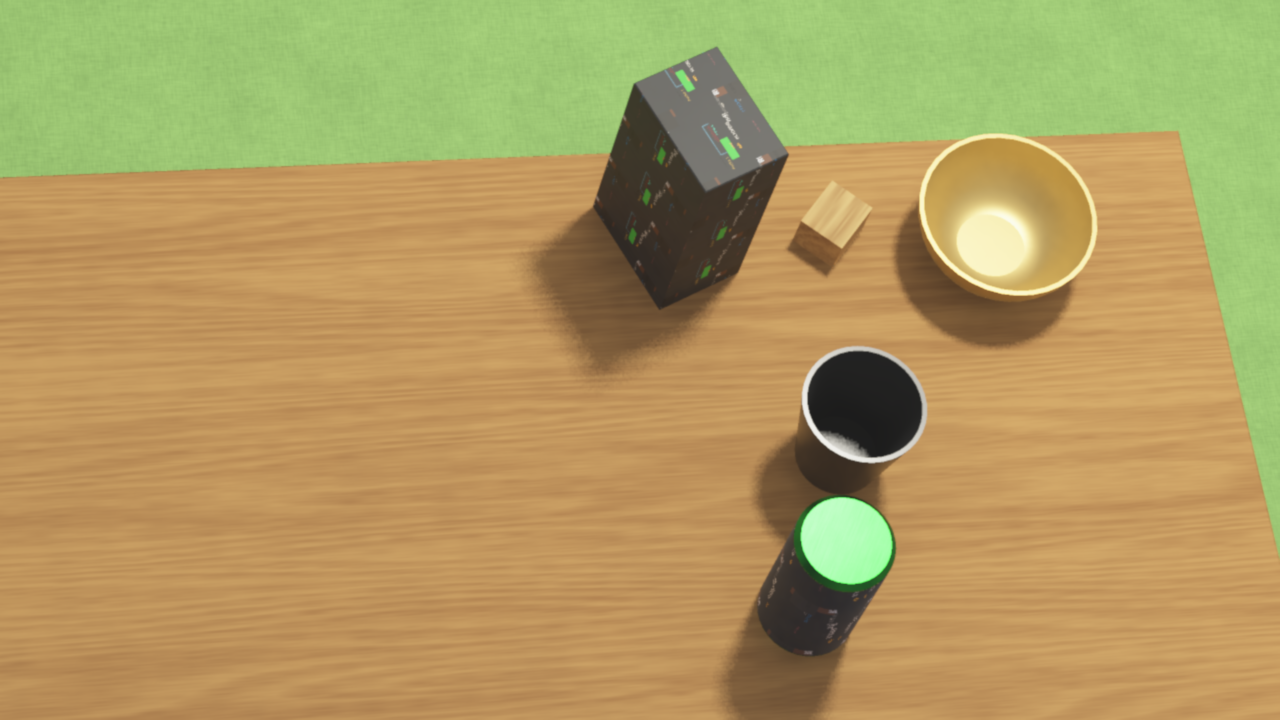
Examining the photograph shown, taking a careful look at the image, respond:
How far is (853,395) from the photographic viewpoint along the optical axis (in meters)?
2.22

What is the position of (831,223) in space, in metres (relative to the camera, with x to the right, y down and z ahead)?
(0.132, -0.094, 2.279)

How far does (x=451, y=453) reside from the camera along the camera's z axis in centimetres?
218.5

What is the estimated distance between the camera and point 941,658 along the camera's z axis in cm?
218.2

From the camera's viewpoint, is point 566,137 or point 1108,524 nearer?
point 1108,524

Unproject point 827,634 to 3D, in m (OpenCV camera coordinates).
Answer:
(0.121, 0.177, 2.127)

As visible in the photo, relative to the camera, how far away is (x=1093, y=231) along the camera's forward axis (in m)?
2.29

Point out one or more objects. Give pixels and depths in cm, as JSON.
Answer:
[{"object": "bowl", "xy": [1006, 217], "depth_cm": 233.4}, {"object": "cup", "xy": [857, 418], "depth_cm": 223.8}]

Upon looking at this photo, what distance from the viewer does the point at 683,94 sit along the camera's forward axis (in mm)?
2138

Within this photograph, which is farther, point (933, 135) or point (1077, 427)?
point (933, 135)

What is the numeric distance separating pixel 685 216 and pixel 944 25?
1256mm

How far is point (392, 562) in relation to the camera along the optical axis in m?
2.14

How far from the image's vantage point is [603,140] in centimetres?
322.4

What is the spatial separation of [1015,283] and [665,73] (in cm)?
32.6

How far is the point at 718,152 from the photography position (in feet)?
6.97

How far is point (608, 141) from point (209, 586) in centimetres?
119.1

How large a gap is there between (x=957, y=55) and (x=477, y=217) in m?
1.18

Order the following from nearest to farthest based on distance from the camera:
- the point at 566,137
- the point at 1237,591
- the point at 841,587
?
the point at 841,587
the point at 1237,591
the point at 566,137
